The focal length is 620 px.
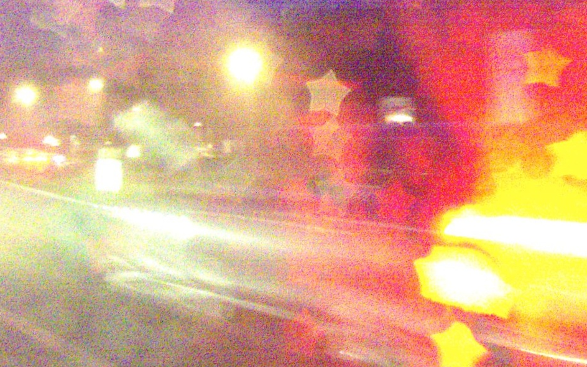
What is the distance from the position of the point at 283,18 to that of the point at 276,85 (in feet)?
18.3

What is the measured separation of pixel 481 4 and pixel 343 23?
1363 centimetres

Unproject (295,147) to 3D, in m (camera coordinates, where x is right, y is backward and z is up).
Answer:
(0.20, -51.07, 2.87)

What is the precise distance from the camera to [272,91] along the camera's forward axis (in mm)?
50943

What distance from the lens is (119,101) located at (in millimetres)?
72847

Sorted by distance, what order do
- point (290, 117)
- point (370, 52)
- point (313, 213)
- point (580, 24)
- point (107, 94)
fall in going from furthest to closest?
point (107, 94) > point (580, 24) > point (290, 117) > point (370, 52) > point (313, 213)

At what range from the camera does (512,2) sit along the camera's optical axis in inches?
1587

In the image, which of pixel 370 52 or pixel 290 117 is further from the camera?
pixel 290 117

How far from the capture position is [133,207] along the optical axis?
503 inches

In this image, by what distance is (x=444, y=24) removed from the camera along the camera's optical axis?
44.3 metres

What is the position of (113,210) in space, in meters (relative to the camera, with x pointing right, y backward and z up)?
(-3.55, -13.03, -0.49)

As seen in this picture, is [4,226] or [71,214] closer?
[4,226]

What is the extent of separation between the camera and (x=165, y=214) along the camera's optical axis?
1175cm

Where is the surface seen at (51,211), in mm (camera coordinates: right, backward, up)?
(-4671, -12870, -494)

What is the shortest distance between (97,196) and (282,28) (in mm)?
36697

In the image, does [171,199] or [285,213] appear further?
[171,199]

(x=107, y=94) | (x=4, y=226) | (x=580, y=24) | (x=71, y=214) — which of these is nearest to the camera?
(x=4, y=226)

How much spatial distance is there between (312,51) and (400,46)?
9.93 metres

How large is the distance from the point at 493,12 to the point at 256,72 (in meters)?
19.4

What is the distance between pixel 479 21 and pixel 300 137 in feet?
47.0

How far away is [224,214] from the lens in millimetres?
11115

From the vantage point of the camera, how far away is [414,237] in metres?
27.2

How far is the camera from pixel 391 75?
142 feet
